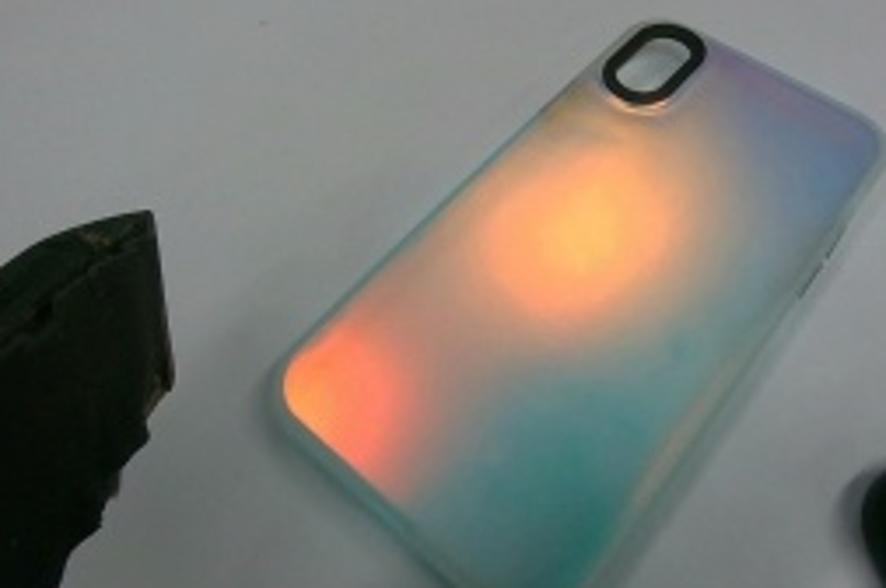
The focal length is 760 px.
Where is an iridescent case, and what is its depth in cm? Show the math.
Position in the image: (586, 337)
Endpoints: (457, 191), (719, 401)
Size in the image = √((719 − 457)² + (401 − 191)²) = 336 px
Physical size ≈ 7.6 cm
Distance = focal length × physical size / size in the image = 760 × 7.6 / 336 = 17.2 cm
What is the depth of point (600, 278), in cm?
17.4
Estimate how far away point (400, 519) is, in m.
0.145
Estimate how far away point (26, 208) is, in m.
0.186
